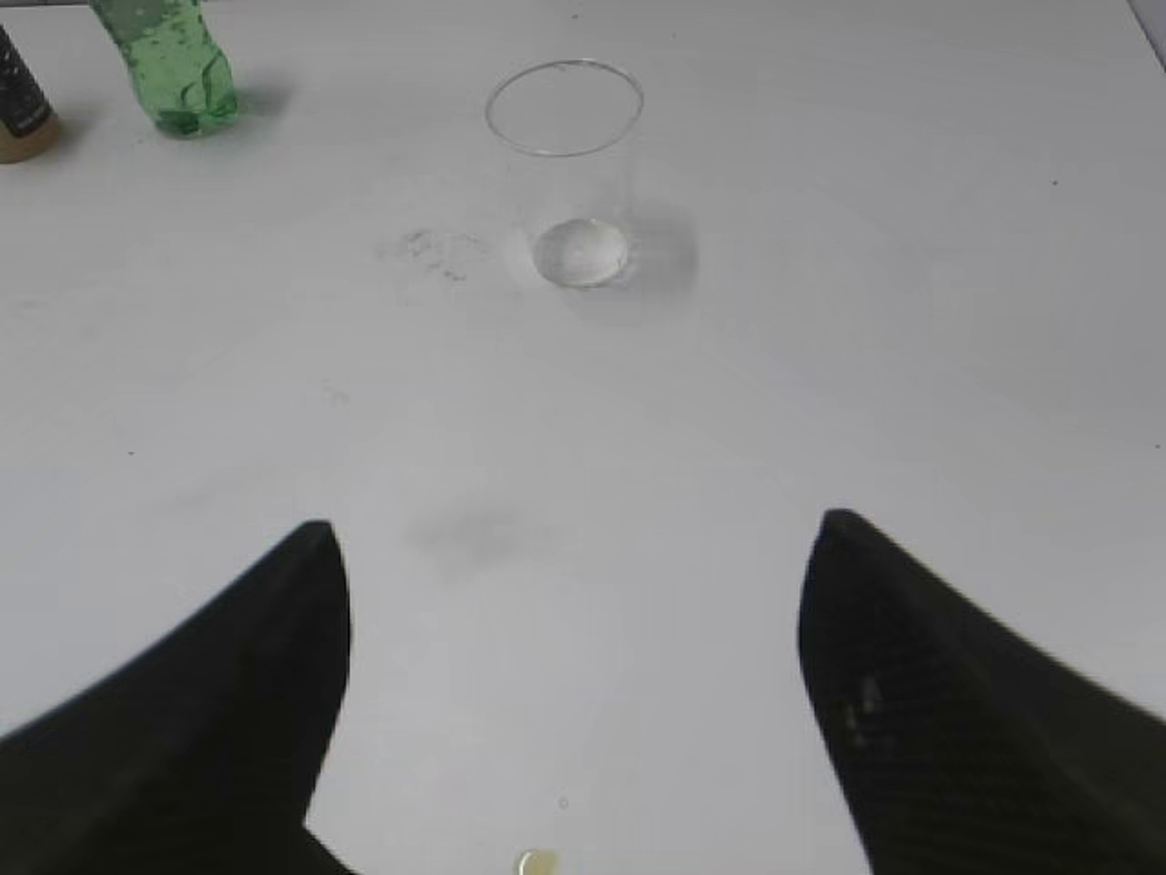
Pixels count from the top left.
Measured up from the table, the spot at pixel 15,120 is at 0.026 m.
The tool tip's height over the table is 0.221 m.
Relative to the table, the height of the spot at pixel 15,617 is 0.000 m.
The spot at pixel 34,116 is 0.022 m above the table.
